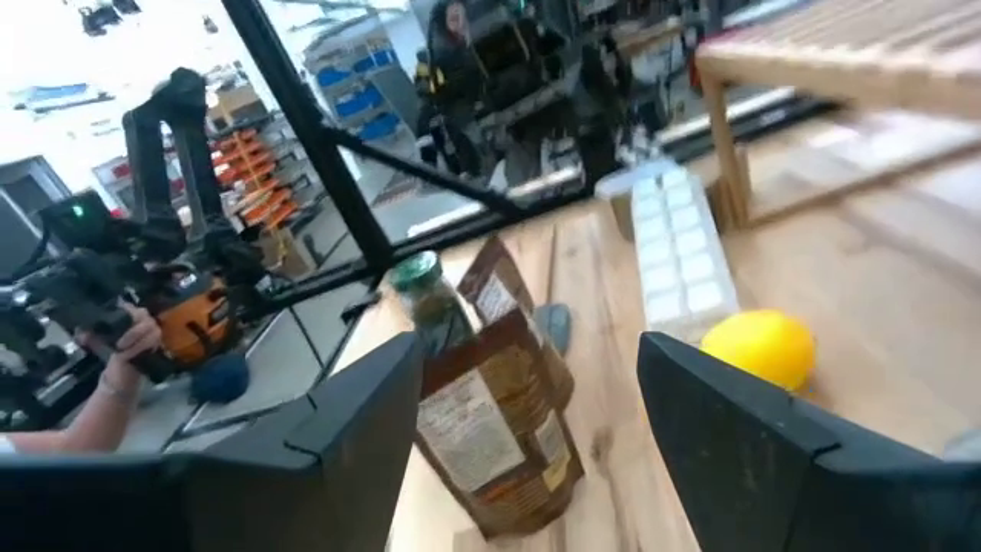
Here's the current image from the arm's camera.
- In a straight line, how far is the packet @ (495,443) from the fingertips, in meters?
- My estimate: 0.163 m.
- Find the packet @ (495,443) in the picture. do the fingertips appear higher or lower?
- In the picture, the fingertips appear higher than the packet @ (495,443).
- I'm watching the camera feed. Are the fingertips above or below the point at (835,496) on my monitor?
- The fingertips appear above the point at (835,496) in the photo.
